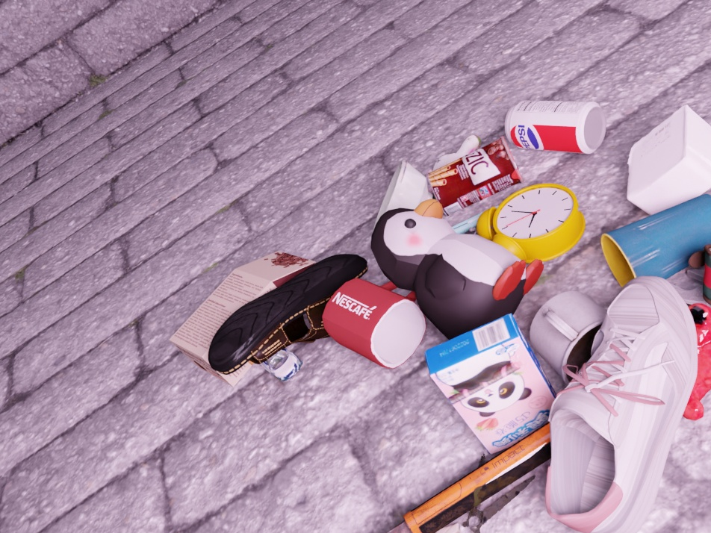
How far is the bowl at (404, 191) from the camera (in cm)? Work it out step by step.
Edge pixels: (404, 160), (376, 222)
Actual size parallel to the image plane ≈ 9.7 cm
Apparent size = √((404 − 376)² + (222 − 160)²) = 68 px
Focal length ≈ 690 px
Distance = focal length × actual size / apparent size = 690 × 9.7 / 68 = 98.4 cm
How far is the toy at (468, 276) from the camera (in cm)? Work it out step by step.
Edge pixels: (373, 229), (514, 312)
Actual size parallel to the image plane ≈ 18.6 cm
Apparent size = √((514 − 373)² + (312 − 229)²) = 164 px
Distance = focal length × actual size / apparent size = 690 × 18.6 / 164 = 78.3 cm
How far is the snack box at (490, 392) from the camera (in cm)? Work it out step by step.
Edge pixels: (463, 333), (522, 438)
Actual size parallel to the image plane ≈ 11.4 cm
Apparent size = √((522 − 463)² + (438 − 333)²) = 120 px
Distance = focal length × actual size / apparent size = 690 × 11.4 / 120 = 65.5 cm
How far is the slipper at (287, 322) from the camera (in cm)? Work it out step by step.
Edge pixels: (209, 364), (367, 266)
Actual size parallel to the image plane ≈ 24.8 cm
Apparent size = √((367 − 209)² + (364 − 266)²) = 186 px
Distance = focal length × actual size / apparent size = 690 × 24.8 / 186 = 92.0 cm
